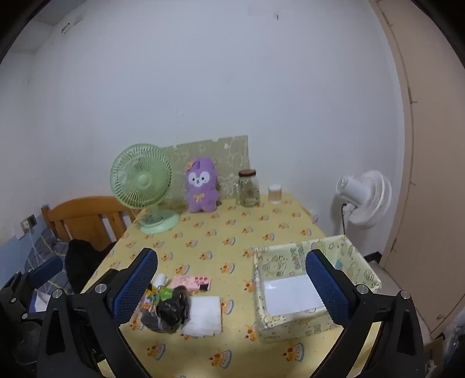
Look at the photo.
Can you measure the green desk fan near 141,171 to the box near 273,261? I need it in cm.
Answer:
Around 45 cm
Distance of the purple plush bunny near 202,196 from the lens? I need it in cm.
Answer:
Around 70 cm
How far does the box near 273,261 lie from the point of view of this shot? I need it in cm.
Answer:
Around 32 cm
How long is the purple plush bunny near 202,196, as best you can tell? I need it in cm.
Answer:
Around 22 cm
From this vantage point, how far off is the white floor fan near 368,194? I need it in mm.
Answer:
Around 625 mm
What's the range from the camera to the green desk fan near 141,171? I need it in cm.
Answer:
Around 50 cm
